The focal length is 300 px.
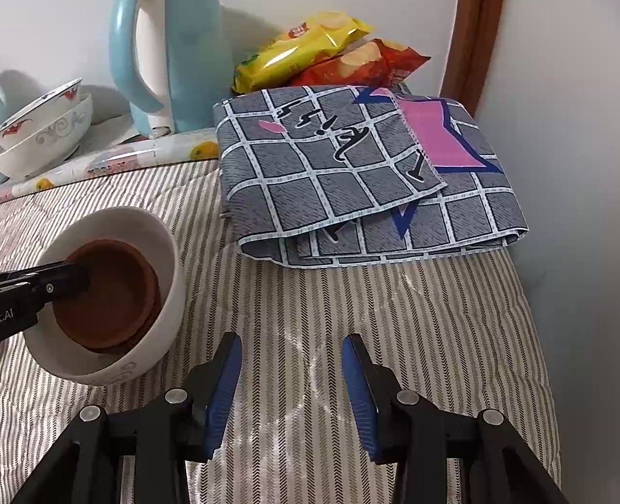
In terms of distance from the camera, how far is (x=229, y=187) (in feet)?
0.655

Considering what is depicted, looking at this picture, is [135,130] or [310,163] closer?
[310,163]

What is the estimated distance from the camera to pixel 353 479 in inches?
5.30

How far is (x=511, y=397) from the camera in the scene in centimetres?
16.3

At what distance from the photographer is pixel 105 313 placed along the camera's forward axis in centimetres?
14.2

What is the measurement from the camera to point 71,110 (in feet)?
0.870

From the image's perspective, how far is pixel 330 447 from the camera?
5.78 inches

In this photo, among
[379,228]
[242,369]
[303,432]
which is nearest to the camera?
[303,432]

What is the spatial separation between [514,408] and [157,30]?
464 millimetres

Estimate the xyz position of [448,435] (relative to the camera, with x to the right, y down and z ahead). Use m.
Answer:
(0.038, 0.048, 0.061)

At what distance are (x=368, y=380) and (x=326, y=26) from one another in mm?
368

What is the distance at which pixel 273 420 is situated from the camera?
156 mm

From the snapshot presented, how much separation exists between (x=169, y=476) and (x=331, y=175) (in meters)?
0.213

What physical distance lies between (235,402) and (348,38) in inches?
14.59

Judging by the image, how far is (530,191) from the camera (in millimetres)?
321

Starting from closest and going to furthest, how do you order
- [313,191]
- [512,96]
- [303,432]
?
[303,432], [313,191], [512,96]

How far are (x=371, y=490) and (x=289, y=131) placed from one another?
10.94 inches

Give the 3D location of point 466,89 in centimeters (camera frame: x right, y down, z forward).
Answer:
(27.4, -28.2, 40.1)

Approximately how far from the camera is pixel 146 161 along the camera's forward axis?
0.279 meters

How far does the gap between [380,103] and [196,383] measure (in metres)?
0.263

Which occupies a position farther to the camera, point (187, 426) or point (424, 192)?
point (424, 192)

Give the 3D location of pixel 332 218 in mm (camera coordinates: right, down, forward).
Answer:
(16, -24, 206)

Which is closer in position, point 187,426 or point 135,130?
point 187,426
